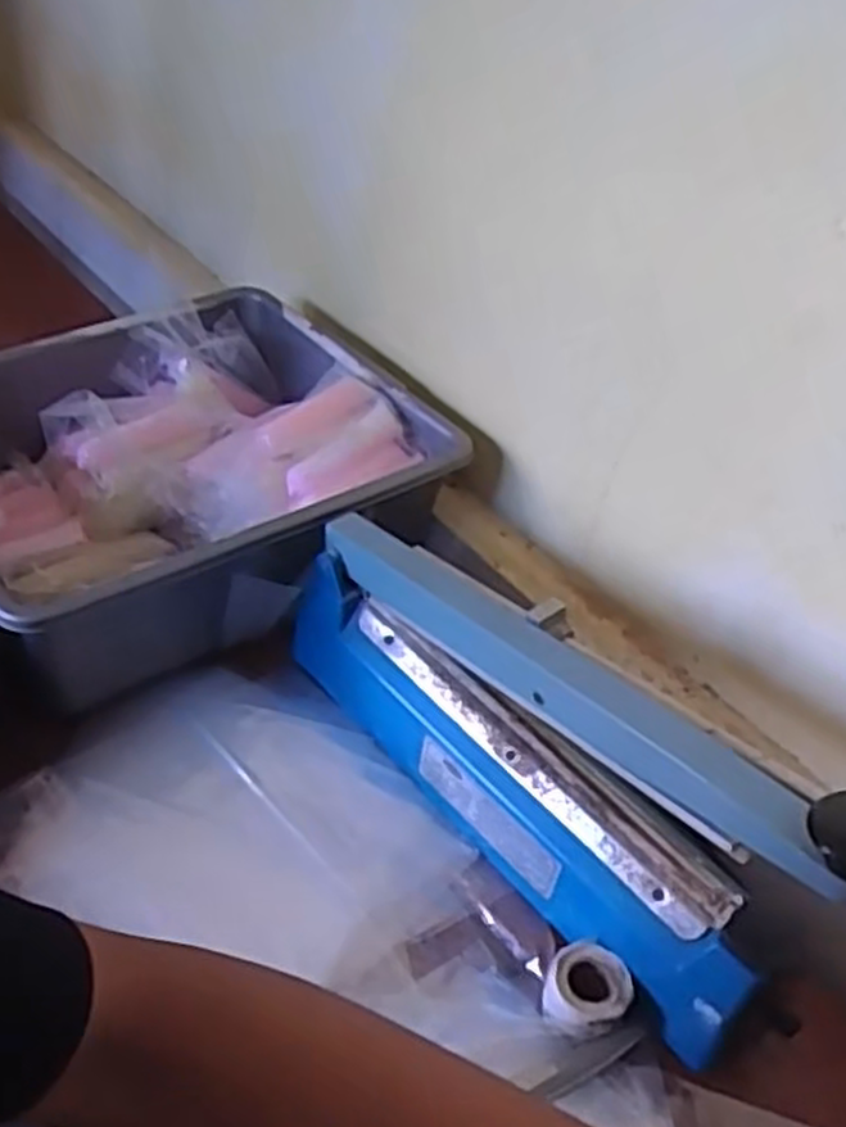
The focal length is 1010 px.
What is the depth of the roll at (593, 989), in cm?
58.6
